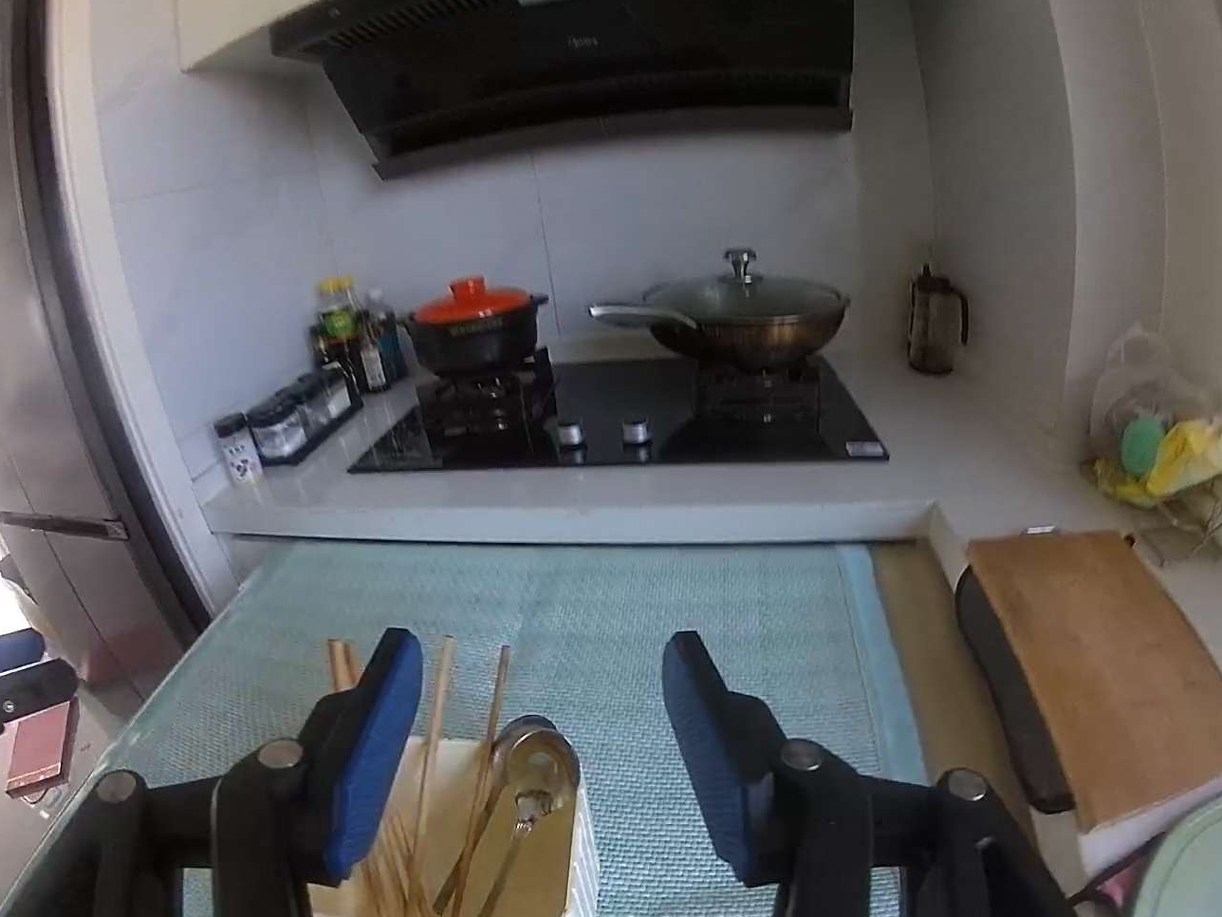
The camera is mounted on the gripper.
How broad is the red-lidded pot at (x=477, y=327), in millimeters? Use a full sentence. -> Width-wise, the red-lidded pot at (x=477, y=327) comes in at 201 millimeters.
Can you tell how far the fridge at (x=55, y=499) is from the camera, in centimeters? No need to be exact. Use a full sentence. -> In camera coordinates, the fridge at (x=55, y=499) has a depth of 88 centimeters.
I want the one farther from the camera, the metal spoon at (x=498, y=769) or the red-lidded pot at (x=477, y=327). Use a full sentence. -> Between the metal spoon at (x=498, y=769) and the red-lidded pot at (x=477, y=327), the one lying at greater depth is the red-lidded pot.
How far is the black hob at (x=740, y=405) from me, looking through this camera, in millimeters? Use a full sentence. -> The z-distance from the camera to the black hob at (x=740, y=405) is 785 millimeters.
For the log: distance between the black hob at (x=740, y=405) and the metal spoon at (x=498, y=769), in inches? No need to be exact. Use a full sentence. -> The black hob at (x=740, y=405) and the metal spoon at (x=498, y=769) are 25 inches apart.
